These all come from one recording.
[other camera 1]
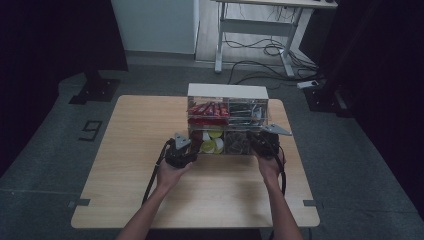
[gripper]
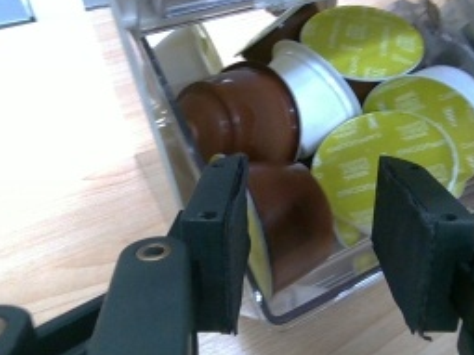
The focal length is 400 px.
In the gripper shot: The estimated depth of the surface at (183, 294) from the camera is 0.064 meters.
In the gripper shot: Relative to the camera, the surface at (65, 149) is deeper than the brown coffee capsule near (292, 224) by 0.164 meters.
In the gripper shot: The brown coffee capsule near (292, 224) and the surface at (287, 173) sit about 0.020 meters from each other.
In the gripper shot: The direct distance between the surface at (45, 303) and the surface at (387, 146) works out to 0.171 meters.
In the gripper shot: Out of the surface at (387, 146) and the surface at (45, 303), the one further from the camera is the surface at (45, 303).
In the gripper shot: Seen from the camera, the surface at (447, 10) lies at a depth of 0.194 meters.
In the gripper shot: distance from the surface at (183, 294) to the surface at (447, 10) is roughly 0.201 meters
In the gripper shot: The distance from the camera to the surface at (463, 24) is 0.190 meters.
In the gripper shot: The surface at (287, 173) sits 0.119 meters from the camera.
